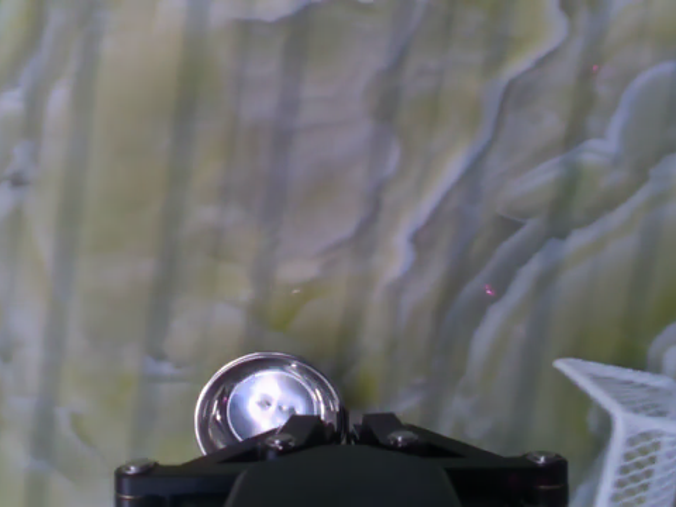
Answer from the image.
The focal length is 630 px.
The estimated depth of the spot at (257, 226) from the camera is 26.4 cm.
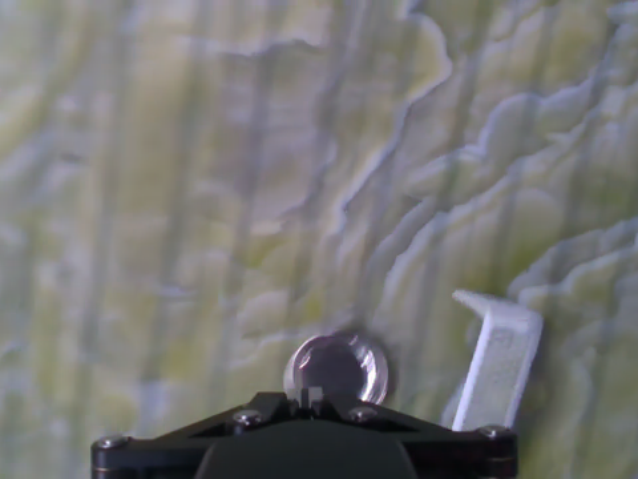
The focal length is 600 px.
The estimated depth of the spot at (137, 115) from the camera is 35.7 cm.
